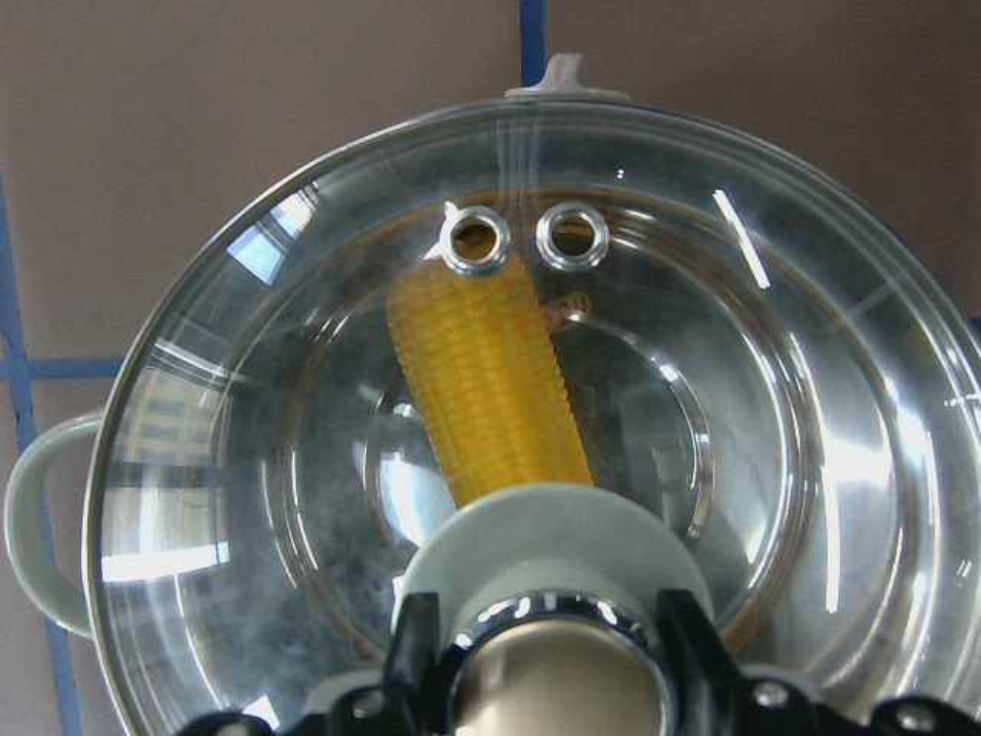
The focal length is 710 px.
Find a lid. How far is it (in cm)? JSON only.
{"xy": [649, 310], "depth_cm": 25.9}
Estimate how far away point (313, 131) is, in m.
0.300
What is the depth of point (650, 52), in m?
0.290
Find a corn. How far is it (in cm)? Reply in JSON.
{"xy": [471, 341], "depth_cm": 21.4}
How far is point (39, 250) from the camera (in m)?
0.314
